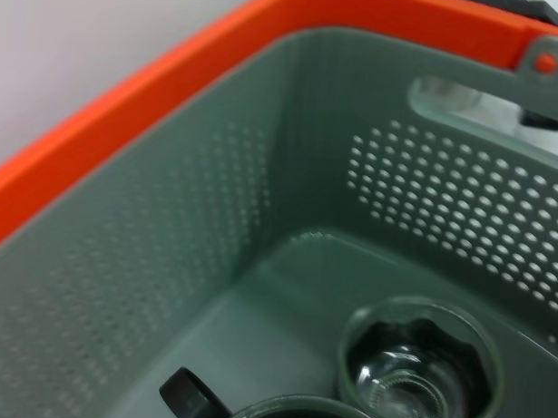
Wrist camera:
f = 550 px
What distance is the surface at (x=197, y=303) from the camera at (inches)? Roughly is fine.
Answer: The camera sees the surface at (x=197, y=303) at a depth of 14 inches.
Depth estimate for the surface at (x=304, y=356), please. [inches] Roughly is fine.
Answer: The estimated depth of the surface at (x=304, y=356) from the camera is 14 inches.
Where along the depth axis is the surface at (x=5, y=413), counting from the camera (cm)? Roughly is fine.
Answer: In this image, the depth of the surface at (x=5, y=413) is roughly 25 centimeters.
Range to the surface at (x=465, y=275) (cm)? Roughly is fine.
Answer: Along the camera's viewing axis, the surface at (x=465, y=275) is 36 centimeters out.
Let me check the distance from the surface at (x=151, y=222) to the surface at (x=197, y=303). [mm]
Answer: The surface at (x=151, y=222) and the surface at (x=197, y=303) are 97 millimeters apart.
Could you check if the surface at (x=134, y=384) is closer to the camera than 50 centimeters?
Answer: Yep.
